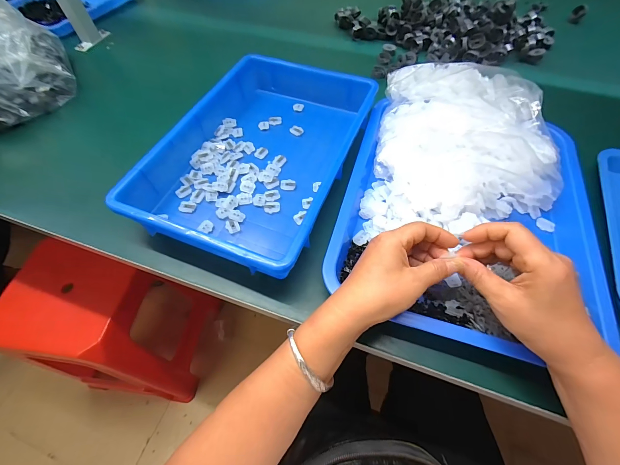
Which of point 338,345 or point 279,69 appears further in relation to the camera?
point 279,69

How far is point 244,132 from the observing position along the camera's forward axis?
504mm

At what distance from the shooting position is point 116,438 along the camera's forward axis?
91.2 cm

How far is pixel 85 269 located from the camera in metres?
0.684

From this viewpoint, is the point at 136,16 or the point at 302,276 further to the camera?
the point at 136,16

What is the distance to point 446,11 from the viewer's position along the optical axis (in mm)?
627

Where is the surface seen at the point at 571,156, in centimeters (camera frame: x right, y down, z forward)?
(38.1, -11.1, 43.0)

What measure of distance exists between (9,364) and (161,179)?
1.128 meters

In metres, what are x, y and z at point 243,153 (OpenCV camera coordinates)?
(-0.108, -0.128, 0.476)

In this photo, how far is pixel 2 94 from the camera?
51.0 centimetres

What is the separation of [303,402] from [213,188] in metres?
0.299

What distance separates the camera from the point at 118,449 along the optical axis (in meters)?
0.903

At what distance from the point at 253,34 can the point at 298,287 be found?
0.636 m

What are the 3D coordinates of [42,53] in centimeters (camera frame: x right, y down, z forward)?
(-50.5, -33.7, 55.6)

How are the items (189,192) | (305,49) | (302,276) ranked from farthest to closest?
(305,49) → (189,192) → (302,276)

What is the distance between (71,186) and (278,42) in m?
0.529

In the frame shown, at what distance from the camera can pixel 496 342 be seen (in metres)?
0.294

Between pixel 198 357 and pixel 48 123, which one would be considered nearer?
pixel 48 123

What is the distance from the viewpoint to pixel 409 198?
0.391 metres

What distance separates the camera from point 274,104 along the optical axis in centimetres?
55.5

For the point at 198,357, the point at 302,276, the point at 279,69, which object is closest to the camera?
the point at 302,276

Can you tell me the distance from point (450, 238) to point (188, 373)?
900mm

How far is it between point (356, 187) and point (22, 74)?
60.3 cm
